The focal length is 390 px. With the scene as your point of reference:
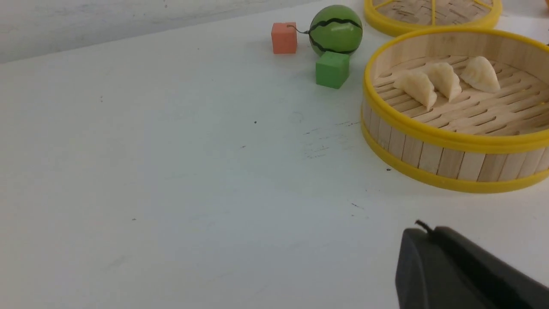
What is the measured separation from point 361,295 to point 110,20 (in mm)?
657

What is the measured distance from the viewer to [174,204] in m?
0.403

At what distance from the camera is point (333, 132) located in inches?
18.17

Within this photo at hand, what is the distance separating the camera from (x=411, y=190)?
0.384 metres

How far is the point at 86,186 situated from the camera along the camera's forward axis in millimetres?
436

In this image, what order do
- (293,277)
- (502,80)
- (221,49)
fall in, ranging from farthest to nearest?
(221,49) → (502,80) → (293,277)

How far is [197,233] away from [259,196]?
72 millimetres

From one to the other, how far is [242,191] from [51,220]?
0.199 meters

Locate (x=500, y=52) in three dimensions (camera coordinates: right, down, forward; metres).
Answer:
(0.271, -0.130, 0.471)

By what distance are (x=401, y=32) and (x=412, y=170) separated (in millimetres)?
300

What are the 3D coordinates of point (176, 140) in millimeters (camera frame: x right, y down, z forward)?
(-124, -24, 481)

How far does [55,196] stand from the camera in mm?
429

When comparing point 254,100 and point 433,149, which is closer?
point 433,149

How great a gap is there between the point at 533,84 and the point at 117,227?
478mm

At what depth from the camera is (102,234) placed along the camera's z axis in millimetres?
384

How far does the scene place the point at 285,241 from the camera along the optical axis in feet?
1.165

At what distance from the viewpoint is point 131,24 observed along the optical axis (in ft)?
2.381

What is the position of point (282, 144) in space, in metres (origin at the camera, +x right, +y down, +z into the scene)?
(0.007, -0.017, 0.454)

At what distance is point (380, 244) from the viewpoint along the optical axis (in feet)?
1.125

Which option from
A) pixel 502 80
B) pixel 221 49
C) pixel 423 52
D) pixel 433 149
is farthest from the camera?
pixel 221 49

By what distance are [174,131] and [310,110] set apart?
17.6 cm

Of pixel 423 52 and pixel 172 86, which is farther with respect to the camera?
pixel 172 86

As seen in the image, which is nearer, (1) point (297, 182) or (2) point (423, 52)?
(1) point (297, 182)
